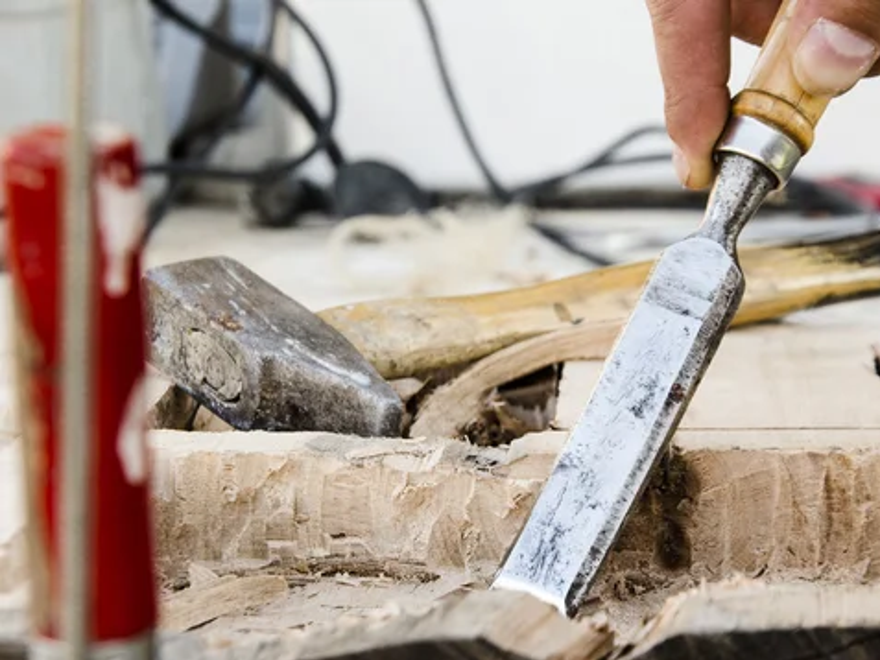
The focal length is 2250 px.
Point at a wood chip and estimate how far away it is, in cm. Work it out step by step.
Location: (218, 600)
Edge pixels: (161, 616), (286, 583)
Size in pixels = sqrt((286 - 161)**2 + (616 - 583)**2) = 129 px
Real size ~ 3.7 cm
Depth = focal length * real size / size in pixels = 2250 * 3.7 / 129 = 64.5 cm
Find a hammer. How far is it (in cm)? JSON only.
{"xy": [454, 332], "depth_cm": 78.8}
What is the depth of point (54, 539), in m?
0.474
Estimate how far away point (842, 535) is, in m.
0.668
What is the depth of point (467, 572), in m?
0.666
